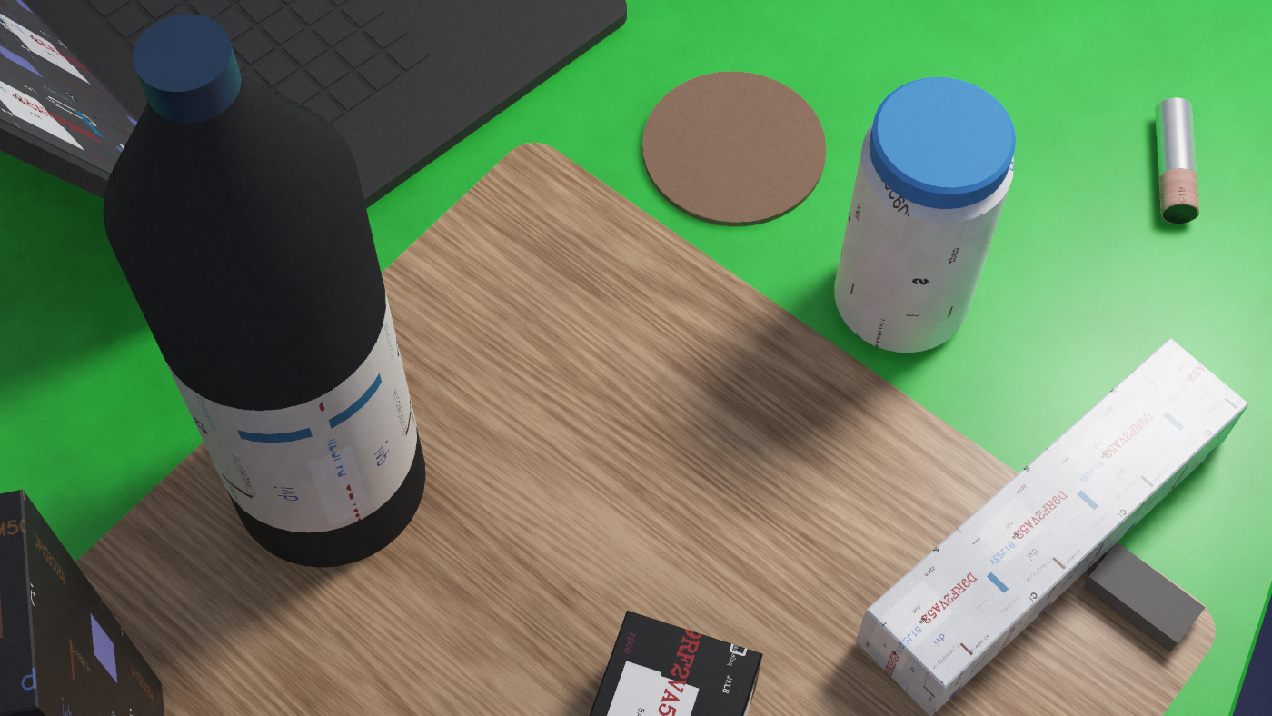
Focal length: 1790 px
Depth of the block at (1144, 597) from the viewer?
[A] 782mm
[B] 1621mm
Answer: [A] 782mm
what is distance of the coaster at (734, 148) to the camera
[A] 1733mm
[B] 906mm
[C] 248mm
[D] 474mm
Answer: [B] 906mm
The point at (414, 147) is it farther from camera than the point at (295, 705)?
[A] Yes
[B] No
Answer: [A] Yes
